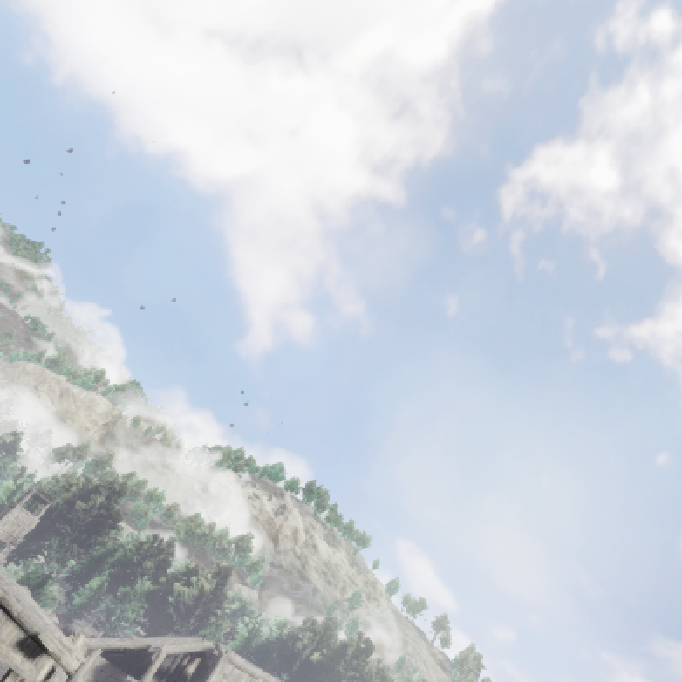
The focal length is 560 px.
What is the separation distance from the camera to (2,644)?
11870mm

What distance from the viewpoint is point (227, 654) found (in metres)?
29.1

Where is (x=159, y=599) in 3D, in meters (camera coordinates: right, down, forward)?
(-20.61, 30.36, 70.79)

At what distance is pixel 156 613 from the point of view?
71.7 m

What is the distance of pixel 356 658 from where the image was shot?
261ft

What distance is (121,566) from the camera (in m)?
85.3

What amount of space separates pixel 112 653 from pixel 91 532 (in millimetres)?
52138

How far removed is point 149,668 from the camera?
29673 millimetres

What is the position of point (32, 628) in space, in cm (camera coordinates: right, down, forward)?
(-594, 565, 1215)

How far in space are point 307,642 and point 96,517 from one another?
3366cm

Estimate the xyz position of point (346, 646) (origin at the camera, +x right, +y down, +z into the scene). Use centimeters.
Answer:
(159, 4232, 8037)

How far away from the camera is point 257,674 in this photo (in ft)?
96.2

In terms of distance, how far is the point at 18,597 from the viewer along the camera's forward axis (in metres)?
12.3

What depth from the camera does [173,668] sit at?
3610cm
